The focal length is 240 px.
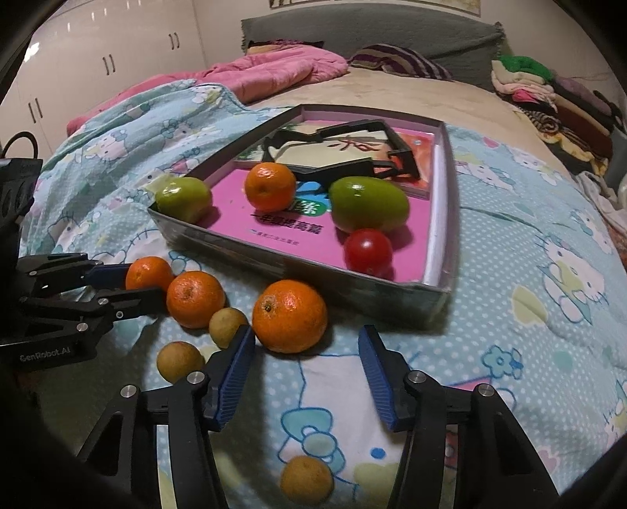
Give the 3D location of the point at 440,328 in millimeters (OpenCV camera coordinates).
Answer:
(70, 32, 112)

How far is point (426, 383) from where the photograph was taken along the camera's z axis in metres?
0.067

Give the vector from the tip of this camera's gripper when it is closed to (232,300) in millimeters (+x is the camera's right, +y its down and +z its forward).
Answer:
(-48, -16, 14)

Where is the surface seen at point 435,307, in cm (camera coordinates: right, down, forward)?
(5.8, 1.8, 10.1)

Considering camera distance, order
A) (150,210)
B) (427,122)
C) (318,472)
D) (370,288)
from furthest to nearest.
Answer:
(427,122)
(150,210)
(370,288)
(318,472)

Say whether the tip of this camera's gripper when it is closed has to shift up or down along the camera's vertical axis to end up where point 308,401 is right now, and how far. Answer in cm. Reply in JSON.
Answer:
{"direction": "down", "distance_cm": 2.6}

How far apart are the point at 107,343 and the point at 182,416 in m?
0.129

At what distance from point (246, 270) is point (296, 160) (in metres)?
0.134

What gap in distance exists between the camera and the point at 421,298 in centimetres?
9.9

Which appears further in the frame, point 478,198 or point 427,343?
point 478,198

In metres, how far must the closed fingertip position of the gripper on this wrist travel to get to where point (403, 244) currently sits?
0.084

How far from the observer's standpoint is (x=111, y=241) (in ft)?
0.623

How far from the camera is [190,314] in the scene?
0.124m

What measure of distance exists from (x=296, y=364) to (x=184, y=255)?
0.124 meters

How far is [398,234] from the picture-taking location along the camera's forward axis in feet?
0.521

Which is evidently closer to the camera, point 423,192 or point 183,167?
point 423,192

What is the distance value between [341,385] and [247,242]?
86mm

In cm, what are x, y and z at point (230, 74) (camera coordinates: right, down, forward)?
(-21.1, -51.8, 46.8)

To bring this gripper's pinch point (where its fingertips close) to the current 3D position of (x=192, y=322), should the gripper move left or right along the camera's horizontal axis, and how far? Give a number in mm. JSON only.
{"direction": "left", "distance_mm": 69}

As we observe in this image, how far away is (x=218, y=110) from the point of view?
414 mm

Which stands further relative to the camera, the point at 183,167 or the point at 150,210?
the point at 183,167

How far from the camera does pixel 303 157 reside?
0.228m

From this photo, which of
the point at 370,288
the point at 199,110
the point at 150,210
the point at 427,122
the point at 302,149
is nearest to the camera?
the point at 370,288

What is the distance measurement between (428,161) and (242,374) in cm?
24.9

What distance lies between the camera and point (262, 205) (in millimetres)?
170

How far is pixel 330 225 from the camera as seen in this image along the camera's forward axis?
0.171m

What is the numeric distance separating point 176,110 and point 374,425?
550mm
